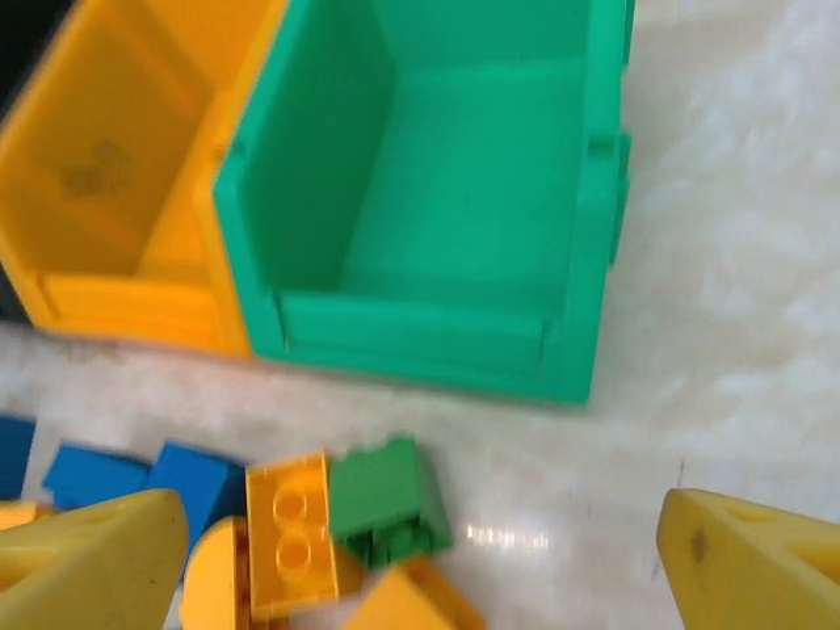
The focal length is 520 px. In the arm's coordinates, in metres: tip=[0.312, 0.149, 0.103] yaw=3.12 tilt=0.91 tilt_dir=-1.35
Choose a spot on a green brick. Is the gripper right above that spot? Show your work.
Green brick: pixel (386, 502)
Going straight down, the gripper lands at: (506, 531)
Offset right in the image: about -0.032 m
Offset up in the image: about 0.009 m
Image right, in the arm's axes = (cos(yaw), sin(yaw)) = (cos(3.12), sin(3.12)) = (-1.000, 0.022)
Image up, in the arm's axes = (-sin(yaw), cos(yaw)) = (-0.022, -1.000)
Move = offset right * image right + offset up * image up = -0.032 * (-1.000, 0.022) + 0.009 * (-0.022, -1.000) = (0.032, -0.010) m
Target = tip + move = (0.312, 0.149) + (0.032, -0.010) = (0.344, 0.139) m
Length of the move = sqrt(0.032^2 + (-0.010)^2) = 0.034 m
Lined up (within 0.02 m)? 0.034 >= 0.02, so no
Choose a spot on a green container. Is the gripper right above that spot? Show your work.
Green container: pixel (421, 187)
Going straight down, the gripper lands at: (506, 531)
Offset right in the image: about -0.026 m
Offset up in the image: about 0.148 m
Image right, in the arm's axes = (cos(yaw), sin(yaw)) = (cos(3.12), sin(3.12)) = (-1.000, 0.022)
Image up, in the arm's axes = (-sin(yaw), cos(yaw)) = (-0.022, -1.000)
Move = offset right * image right + offset up * image up = -0.026 * (-1.000, 0.022) + 0.148 * (-0.022, -1.000) = (0.023, -0.149) m
Target = tip + move = (0.312, 0.149) + (0.023, -0.149) = (0.335, 0.000) m
Length of the move = sqrt(0.023^2 + (-0.149)^2) = 0.151 m
Lined up (within 0.02 m)? 0.151 >= 0.02, so no
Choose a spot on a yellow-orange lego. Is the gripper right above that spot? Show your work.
Yellow-orange lego: pixel (302, 570)
Going straight down, the gripper lands at: (506, 531)
Offset right in the image: about -0.064 m
Offset up in the image: about -0.011 m
Image right, in the arm's axes = (cos(yaw), sin(yaw)) = (cos(3.12), sin(3.12)) = (-1.000, 0.022)
Image up, in the arm's axes = (-sin(yaw), cos(yaw)) = (-0.022, -1.000)
Move = offset right * image right + offset up * image up = -0.064 * (-1.000, 0.022) + (-0.011) * (-0.022, -1.000) = (0.064, 0.010) m
Target = tip + move = (0.312, 0.149) + (0.064, 0.010) = (0.376, 0.159) m
Length of the move = sqrt(0.064^2 + 0.010^2) = 0.065 m
Lined up (within 0.02 m)? 0.065 >= 0.02, so no
